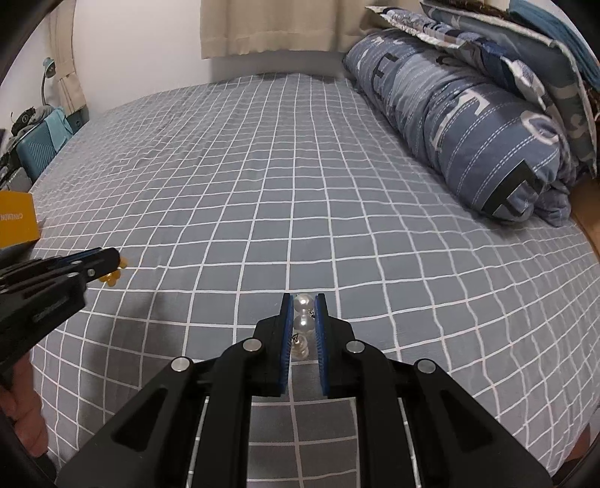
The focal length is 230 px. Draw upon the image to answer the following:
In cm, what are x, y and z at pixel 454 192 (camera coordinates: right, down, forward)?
(27.9, -9.7, 36.2)

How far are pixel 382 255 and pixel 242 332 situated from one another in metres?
0.17

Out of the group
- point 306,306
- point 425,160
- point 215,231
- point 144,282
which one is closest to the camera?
point 306,306

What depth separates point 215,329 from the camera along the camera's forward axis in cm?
19.6

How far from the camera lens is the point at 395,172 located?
40.7 cm

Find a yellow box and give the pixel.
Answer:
[15,219]

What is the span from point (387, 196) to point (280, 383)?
33.7 cm

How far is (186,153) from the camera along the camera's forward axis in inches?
17.94

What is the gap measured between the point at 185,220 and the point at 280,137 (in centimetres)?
31.7

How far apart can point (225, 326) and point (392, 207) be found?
0.27 meters

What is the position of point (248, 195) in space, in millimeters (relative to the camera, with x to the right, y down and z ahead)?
(-89, -74, 341)

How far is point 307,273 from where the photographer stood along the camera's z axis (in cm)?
24.2

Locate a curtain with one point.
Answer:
(269, 26)

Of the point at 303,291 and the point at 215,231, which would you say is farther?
the point at 215,231

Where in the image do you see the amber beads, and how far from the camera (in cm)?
(111, 277), 14.1 cm

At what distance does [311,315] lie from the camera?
4.71 inches

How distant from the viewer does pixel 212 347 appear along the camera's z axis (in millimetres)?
184

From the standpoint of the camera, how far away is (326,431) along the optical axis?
0.459 ft

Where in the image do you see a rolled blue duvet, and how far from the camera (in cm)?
(461,124), 27.2 cm

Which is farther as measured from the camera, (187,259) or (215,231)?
(215,231)

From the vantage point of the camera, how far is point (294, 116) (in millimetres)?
590
